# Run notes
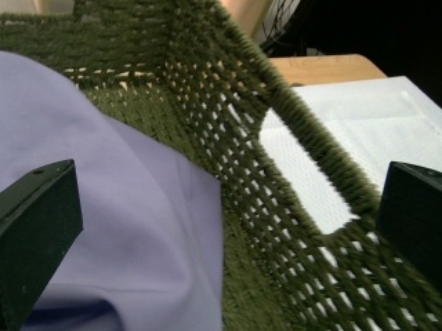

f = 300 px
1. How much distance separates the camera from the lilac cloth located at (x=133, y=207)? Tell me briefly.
About 15.3 centimetres.
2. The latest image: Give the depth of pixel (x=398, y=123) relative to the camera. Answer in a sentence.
The depth is 45.1 centimetres.
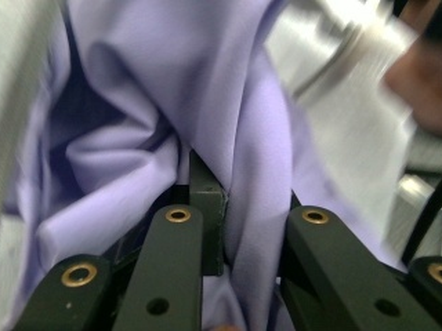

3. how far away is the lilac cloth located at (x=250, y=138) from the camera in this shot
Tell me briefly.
About 8.0 centimetres from the camera.
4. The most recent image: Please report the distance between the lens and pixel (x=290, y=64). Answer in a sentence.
The camera is 21.4 centimetres from pixel (x=290, y=64).
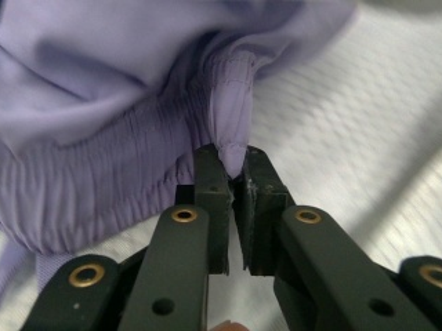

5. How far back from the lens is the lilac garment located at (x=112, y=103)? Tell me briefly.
About 10.5 centimetres.
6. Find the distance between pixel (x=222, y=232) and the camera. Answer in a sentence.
Pixel (x=222, y=232) sits about 8.2 centimetres away.
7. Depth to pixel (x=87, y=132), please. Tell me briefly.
Maybe 10.3 centimetres.
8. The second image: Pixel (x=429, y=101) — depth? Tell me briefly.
Depth: 11.8 centimetres.
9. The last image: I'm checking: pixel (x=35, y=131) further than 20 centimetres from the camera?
no
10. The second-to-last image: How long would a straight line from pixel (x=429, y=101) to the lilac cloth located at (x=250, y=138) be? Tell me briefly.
Around 8.1 centimetres.
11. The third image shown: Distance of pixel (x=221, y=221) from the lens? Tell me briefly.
Estimated at 8.1 centimetres.
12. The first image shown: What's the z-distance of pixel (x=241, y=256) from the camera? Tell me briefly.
Estimated at 23.2 centimetres.
